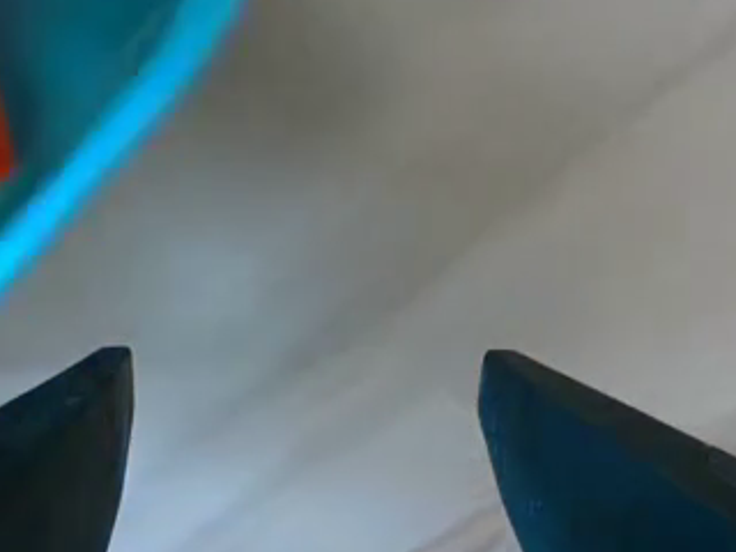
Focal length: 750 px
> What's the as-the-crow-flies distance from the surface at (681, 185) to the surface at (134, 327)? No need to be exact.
13 cm
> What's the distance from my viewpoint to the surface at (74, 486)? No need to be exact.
I'd say 8 cm.
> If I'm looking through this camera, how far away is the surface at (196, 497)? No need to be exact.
I'd say 20 cm.
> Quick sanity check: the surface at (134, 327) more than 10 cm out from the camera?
yes
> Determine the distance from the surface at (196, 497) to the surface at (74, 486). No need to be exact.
About 13 cm.
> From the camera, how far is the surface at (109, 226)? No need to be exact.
Maybe 17 cm.
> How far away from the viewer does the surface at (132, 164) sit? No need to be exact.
The depth is 16 cm.
